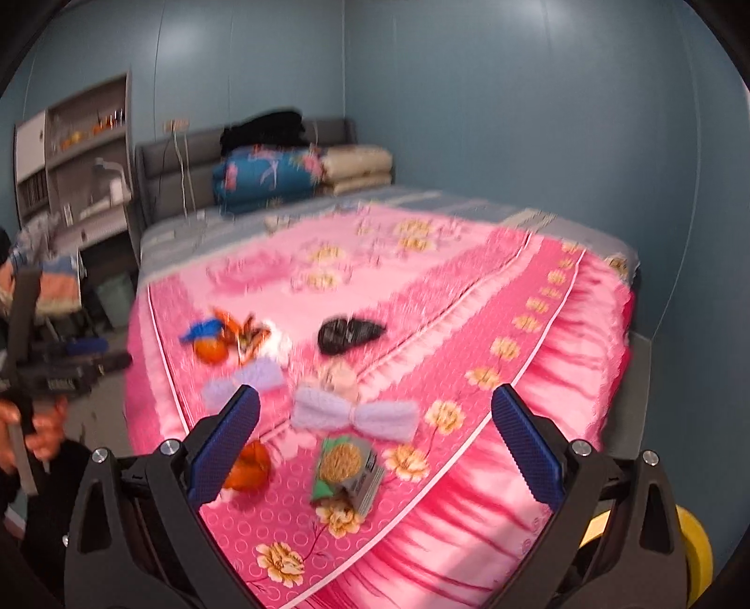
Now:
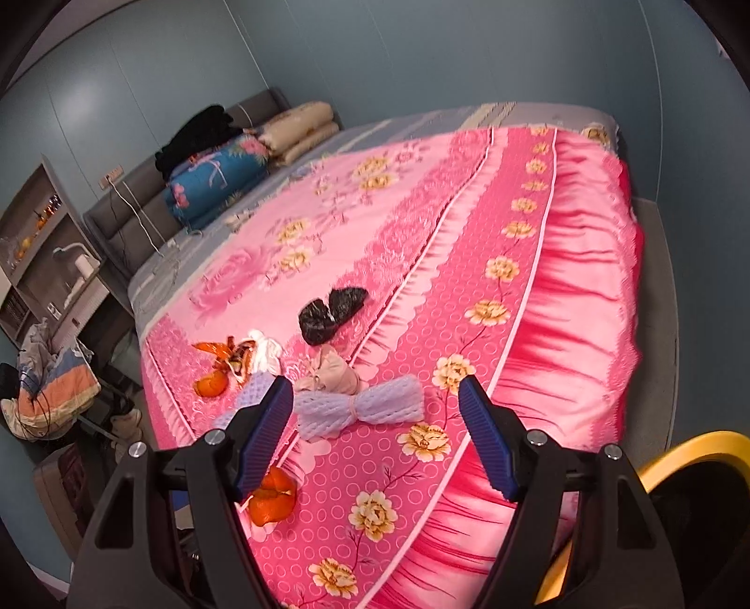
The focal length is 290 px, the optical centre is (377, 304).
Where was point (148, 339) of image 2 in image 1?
[151, 286]
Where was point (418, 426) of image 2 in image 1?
[404, 447]
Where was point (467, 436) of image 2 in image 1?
[445, 467]
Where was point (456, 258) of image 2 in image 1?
[468, 329]
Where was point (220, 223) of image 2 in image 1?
[256, 218]
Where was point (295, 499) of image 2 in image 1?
[266, 477]
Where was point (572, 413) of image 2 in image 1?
hidden
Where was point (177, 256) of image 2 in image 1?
[203, 229]
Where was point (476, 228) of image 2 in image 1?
[492, 311]
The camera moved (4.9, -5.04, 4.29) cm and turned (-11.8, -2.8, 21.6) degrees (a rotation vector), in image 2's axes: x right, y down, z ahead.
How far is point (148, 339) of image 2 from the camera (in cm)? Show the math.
Match in image 1: (151, 286)
Lens distortion: too large to triangulate
Depth by eye ≈ 69.8 cm
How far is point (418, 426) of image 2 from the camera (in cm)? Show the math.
Match in image 1: (404, 447)
Lens distortion: too large to triangulate
Depth by eye ≈ 27.7 cm
